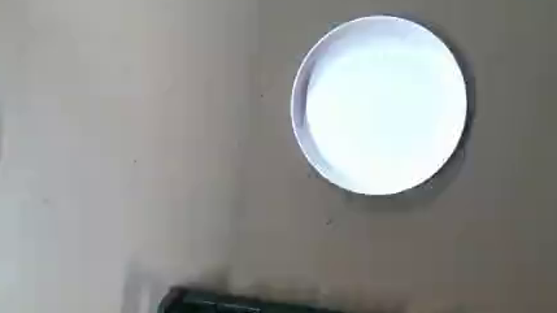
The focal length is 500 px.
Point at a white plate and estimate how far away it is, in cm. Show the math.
Pixel: (379, 101)
Edges: (379, 16), (379, 194)
Span in the image = 194 - 16 = 178 px
Real span ~ 19.0 cm
Depth = focal length * real span / span in the image = 500 * 19.0 / 178 = 53.4 cm
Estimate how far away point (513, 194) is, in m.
0.558
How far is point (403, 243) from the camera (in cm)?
56.5
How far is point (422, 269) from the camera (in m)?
0.568
